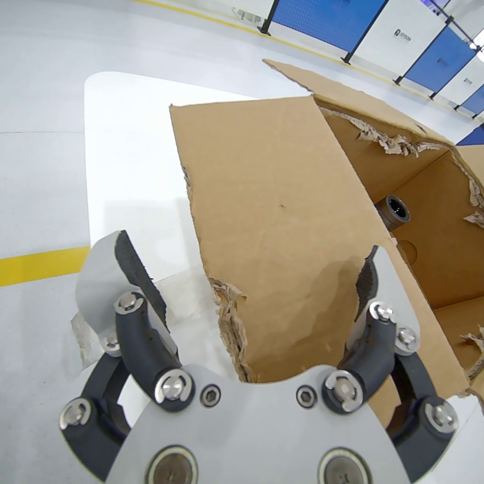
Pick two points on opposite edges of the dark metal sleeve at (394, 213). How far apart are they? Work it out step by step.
True size ~ 4.8 cm
Edges: (385, 197), (401, 225)
Size in the image = sqrt((401 - 385)**2 + (225 - 197)**2) = 32 px
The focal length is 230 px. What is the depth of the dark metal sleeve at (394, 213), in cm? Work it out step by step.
Distance = focal length * true size / size in the image = 230 * 4.8 / 32 = 34.5 cm
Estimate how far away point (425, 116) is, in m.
3.557
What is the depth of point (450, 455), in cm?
29.4
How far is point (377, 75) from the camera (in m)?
3.565
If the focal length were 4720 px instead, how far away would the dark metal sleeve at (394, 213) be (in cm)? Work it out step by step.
Distance = focal length * true size / size in the image = 4720 * 4.8 / 32 = 708.0 cm
